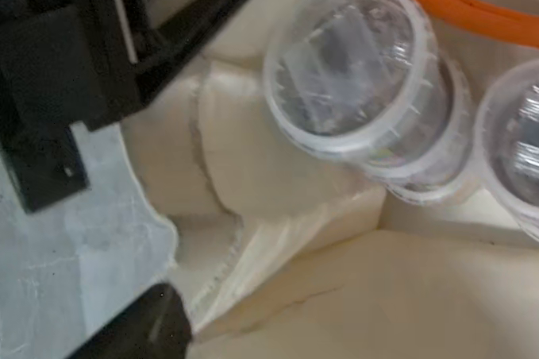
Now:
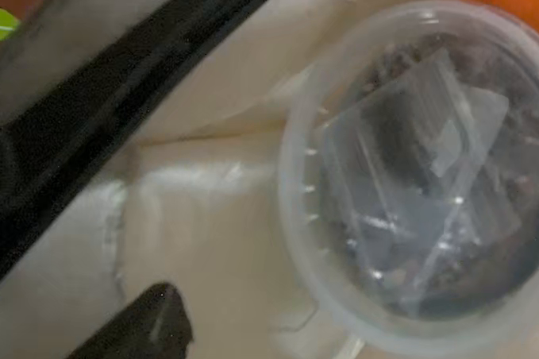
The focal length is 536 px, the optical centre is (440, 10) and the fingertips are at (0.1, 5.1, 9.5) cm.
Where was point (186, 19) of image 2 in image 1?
out of view
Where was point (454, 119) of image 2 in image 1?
[363, 40]
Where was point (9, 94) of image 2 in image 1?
[157, 14]
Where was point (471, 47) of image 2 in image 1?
[372, 4]
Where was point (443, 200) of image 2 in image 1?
[356, 80]
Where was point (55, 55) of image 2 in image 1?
out of view
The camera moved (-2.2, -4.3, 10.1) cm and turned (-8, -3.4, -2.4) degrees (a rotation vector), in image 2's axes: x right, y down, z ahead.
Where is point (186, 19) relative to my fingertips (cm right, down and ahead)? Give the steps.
Match in image 1: out of view, so can't triangulate
Depth ≈ 9.2 cm
Right of the camera = (x − centre x) × depth / focal length = (186 − 440) × 9.2 / 536 = -4.4 cm
Down from the camera = (y − centre y) × depth / focal length = (19 − 10) × 9.2 / 536 = 0.2 cm
From the fingertips = (right, down, depth) − fingertips = (-4.4, 0.2, 9.2) − (0.1, 5.1, 9.5) = (-4.5, -4.9, -0.3) cm
Would the fingertips close on that exact spot? no
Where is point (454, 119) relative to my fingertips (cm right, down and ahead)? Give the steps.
Match in image 1: (363, 40)
Lens distortion: small
With the camera's turn undone = (363, 40) rotated by (8, 3.4, 2.4) degrees = (396, -38)
Disparity in y = -38 − 119 = -157 px
Pixels from centre = -38 − 10 = -48 px
Depth = (focal length × move down − pixels from centre × move ahead) / disparity = (536 × (-4.3) − (-48) × 10.1) / (-157) = (-2304.8 − (-484.8)) / (-157) = -1820 / (-157) = 11.6 cm
Right of the camera ≈ 0.3 cm
Down from the camera ≈ 2.2 cm
From the fingertips = (right, down, depth) − fingertips = (0.3, 2.2, 11.6) − (0.1, 5.1, 9.5) = (0.2, -2.9, 2.1) cm
Would the fingertips close on that exact spot? no
